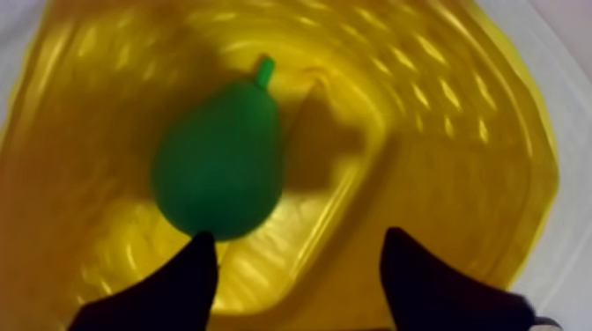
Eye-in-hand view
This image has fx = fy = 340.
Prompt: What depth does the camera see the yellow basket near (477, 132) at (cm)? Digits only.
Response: 14

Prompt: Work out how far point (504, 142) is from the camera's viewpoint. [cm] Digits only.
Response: 13

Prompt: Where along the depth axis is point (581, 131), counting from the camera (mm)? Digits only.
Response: 231

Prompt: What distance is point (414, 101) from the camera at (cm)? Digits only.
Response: 17

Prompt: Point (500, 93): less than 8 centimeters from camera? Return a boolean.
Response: false

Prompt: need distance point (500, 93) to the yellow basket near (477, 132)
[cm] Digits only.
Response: 3

